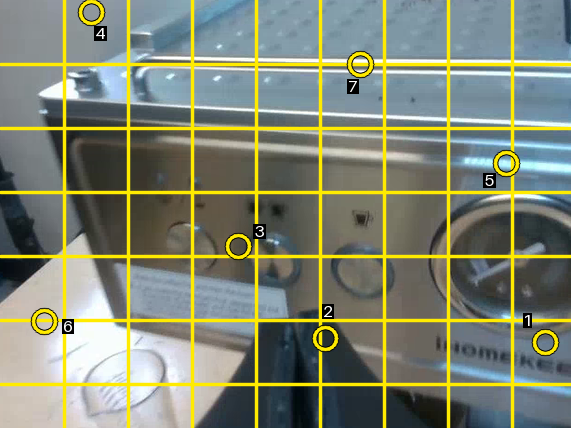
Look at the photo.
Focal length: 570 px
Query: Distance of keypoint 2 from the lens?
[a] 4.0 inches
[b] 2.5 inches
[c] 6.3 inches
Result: a
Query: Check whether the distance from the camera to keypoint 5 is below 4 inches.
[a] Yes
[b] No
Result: b
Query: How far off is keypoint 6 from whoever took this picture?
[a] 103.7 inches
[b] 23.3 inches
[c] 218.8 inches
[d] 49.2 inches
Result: b
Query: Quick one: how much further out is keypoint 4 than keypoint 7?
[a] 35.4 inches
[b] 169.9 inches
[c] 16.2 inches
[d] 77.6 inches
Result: a
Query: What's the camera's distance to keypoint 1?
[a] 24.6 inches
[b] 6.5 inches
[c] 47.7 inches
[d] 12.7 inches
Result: b
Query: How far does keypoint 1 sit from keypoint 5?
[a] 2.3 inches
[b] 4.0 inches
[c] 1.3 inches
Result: a
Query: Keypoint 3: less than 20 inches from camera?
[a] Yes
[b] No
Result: a
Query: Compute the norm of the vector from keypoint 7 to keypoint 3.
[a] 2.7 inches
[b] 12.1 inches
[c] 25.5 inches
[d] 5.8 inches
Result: a
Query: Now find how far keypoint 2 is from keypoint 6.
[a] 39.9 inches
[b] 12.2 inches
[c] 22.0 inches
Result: c
